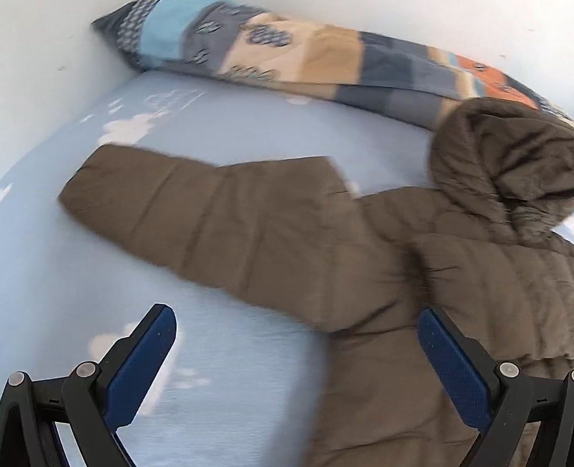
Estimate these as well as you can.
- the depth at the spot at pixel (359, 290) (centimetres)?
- 23 centimetres
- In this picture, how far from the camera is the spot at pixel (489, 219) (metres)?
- 0.33 metres
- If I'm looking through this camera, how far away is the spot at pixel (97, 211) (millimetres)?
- 289 millimetres
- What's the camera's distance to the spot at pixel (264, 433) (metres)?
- 0.19 metres
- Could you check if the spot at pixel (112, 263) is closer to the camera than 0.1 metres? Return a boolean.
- false
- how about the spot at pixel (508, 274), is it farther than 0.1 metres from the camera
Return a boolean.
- true
